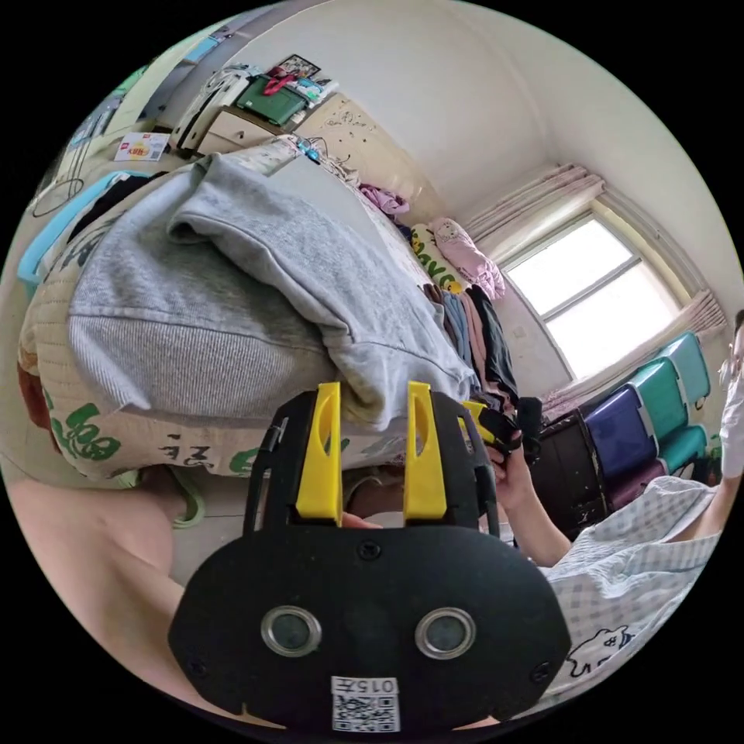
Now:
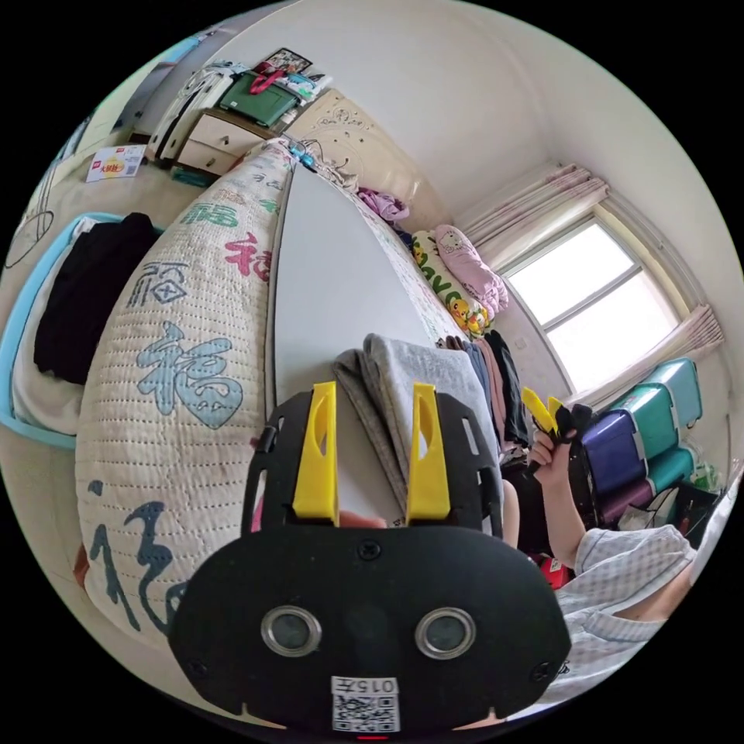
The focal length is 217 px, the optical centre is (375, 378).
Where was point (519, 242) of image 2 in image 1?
[516, 236]
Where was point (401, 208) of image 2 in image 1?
[402, 203]
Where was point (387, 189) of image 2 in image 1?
[390, 188]
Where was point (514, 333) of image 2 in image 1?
[512, 322]
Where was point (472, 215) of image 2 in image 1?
[471, 213]
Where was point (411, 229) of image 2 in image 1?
[411, 222]
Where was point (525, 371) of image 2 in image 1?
[524, 358]
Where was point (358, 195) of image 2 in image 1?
[360, 189]
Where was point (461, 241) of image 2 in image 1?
[457, 231]
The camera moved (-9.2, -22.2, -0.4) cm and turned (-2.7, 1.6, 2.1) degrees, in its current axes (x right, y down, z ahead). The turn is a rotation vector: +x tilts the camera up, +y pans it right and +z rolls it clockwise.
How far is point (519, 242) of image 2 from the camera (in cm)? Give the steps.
Match in image 1: (516, 236)
Lens distortion: too large to triangulate
Depth by eye ≈ 160.8 cm
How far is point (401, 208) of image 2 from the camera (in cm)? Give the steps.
Match in image 1: (402, 203)
Lens distortion: too large to triangulate
Depth by eye ≈ 164.5 cm
